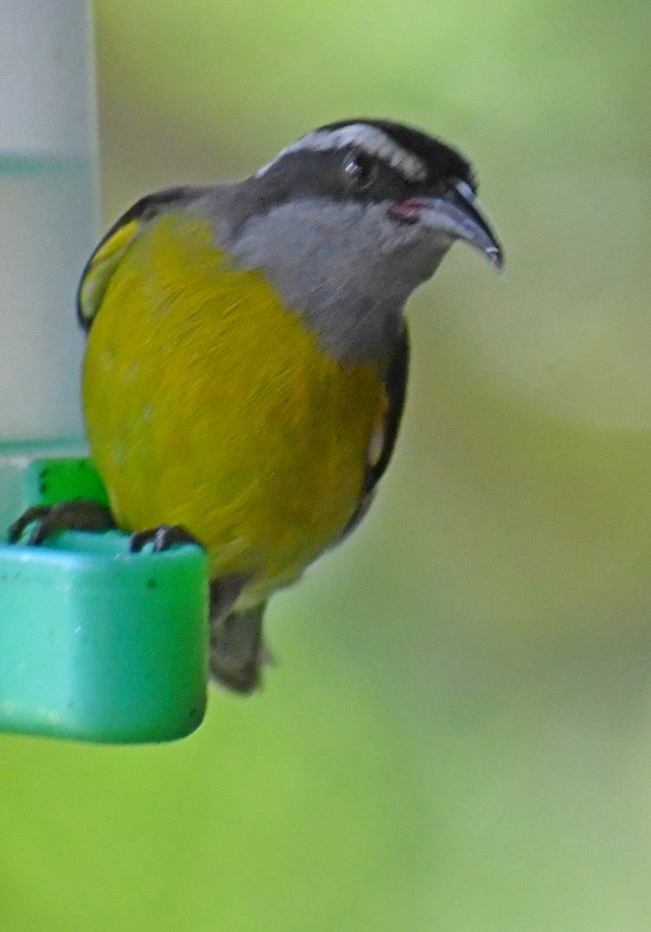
The width of the bird is 5 cm.
The bird appears at a camera distance of 22 cm.
